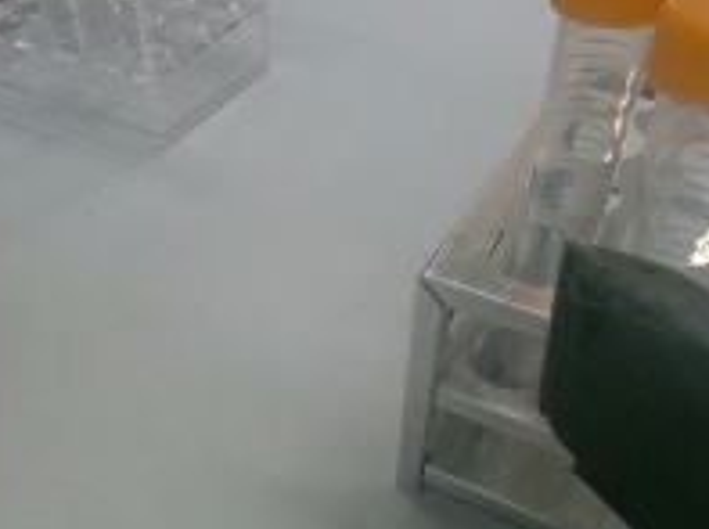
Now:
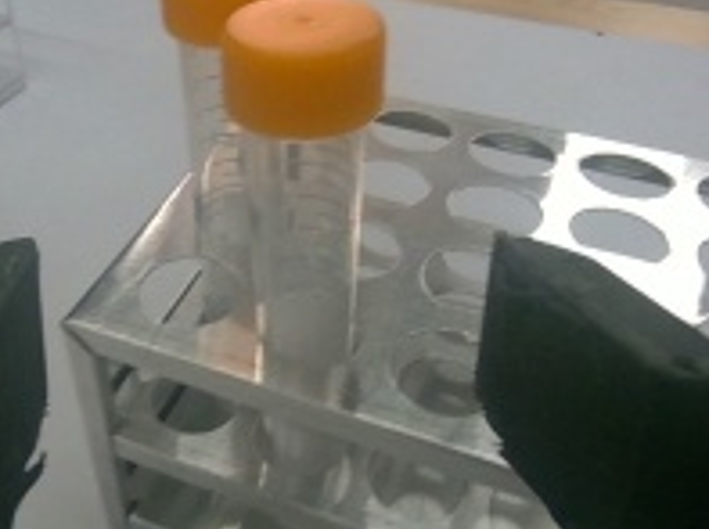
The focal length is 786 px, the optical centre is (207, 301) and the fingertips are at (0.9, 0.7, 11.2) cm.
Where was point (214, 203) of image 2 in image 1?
[558, 173]
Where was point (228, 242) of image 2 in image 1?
[569, 211]
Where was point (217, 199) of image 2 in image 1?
[565, 170]
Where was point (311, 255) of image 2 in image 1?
[683, 226]
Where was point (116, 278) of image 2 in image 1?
[463, 238]
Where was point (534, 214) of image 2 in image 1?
out of view
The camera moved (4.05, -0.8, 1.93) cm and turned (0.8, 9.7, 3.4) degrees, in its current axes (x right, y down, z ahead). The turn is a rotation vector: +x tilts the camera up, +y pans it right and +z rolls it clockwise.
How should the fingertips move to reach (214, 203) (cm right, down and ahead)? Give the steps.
Match in image 1: (558, 173)
Lens distortion: small
Corrected for the turn = (558, 173) rotated by (-0.8, -9.7, -3.4) degrees = (401, 176)
Shift in x = 401 − 214 = 187 px
Pixels from centre = 401 − 207 = 194 px
Depth = (focal length × move right − pixels from centre × move ahead) ÷ shift = (786 × 4.05 − 194 × 1.93) ÷ 187 = (3183.3 − 374.42) ÷ 187 = 2808.88 ÷ 187 = 15.0 cm
Right of the camera = (x − centre x) × depth ÷ focal length = (214 − 207) × 15.0 ÷ 786 = 0.1 cm
Down from the camera = (y − centre y) × depth ÷ focal length = (203 − 301) × 15.0 ÷ 786 = -1.9 cm
From the fingertips = (right, down, depth) − fingertips = (0.1, -1.9, 15.0) − (0.9, 0.7, 11.2) = (-0.8, -2.6, 3.8) cm
Would the fingertips close on that exact spot? no
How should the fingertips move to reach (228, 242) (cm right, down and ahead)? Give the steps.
Match in image 1: (569, 211)
Lens distortion: small
Corrected for the turn = (569, 211) rotated by (-0.8, -9.7, -3.4) degrees = (413, 211)
Shift in x = 413 − 228 = 185 px
Pixels from centre = 413 − 207 = 206 px
Depth = (focal length × move right − pixels from centre × move ahead) ÷ shift = (786 × 4.05 − 206 × 1.93) ÷ 185 = (3183.3 − 397.58) ÷ 185 = 2785.72 ÷ 185 = 15.1 cm
Right of the camera = (x − centre x) × depth ÷ focal length = (228 − 207) × 15.1 ÷ 786 = 0.4 cm
Down from the camera = (y − centre y) × depth ÷ focal length = (242 − 301) × 15.1 ÷ 786 = -1.1 cm
From the fingertips = (right, down, depth) − fingertips = (0.4, -1.1, 15.1) − (0.9, 0.7, 11.2) = (-0.5, -1.8, 3.9) cm
Would the fingertips close on that exact spot? no
